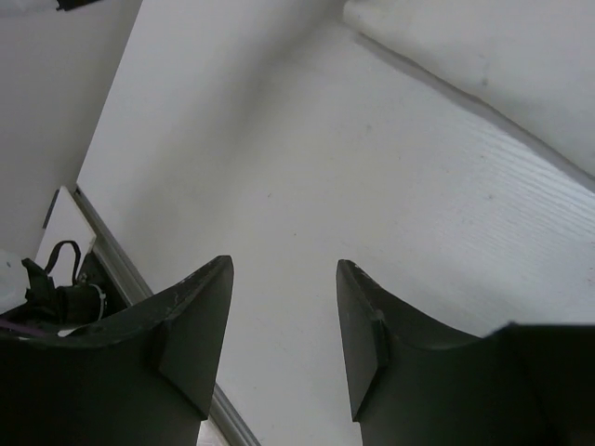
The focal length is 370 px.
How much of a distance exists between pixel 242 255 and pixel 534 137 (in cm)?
27.8

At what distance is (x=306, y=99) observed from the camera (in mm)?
361

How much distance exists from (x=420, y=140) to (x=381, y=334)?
9.51 inches

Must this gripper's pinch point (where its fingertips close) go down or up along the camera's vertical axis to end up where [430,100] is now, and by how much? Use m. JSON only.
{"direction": "up", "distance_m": 0.117}

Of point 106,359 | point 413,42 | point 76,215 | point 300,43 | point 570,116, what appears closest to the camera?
point 106,359

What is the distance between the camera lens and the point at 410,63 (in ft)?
0.977

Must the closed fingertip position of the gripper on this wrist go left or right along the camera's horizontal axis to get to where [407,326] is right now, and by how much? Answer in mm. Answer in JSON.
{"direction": "right", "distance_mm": 31}

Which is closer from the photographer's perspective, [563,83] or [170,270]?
[563,83]

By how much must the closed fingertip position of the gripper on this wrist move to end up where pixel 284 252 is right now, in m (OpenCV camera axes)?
(-0.006, 0.006, 0.205)

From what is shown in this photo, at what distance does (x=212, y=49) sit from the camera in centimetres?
46.7

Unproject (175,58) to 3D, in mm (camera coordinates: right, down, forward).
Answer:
(-176, -245, 519)

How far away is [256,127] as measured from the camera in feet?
1.308

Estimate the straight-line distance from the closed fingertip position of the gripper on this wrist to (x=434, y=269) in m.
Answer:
0.159

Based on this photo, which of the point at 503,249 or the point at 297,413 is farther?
the point at 297,413

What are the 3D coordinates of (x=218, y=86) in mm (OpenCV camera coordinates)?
(-98, -175, 448)

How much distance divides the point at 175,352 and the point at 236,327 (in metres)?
0.312

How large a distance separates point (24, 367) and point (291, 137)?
34.3 cm

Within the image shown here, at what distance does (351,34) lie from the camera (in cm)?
33.7

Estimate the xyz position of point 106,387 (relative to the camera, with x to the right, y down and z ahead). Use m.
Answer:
(-0.029, 0.024, 0.055)

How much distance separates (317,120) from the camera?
0.349m

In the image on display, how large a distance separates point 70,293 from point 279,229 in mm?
347

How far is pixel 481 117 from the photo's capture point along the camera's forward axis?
26.0cm

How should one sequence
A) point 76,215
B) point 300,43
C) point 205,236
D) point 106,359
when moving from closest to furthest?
point 106,359
point 300,43
point 205,236
point 76,215

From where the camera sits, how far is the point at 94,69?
63.3cm

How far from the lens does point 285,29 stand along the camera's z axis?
390mm

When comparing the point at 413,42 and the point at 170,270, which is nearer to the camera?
the point at 413,42

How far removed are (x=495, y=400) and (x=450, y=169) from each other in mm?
256
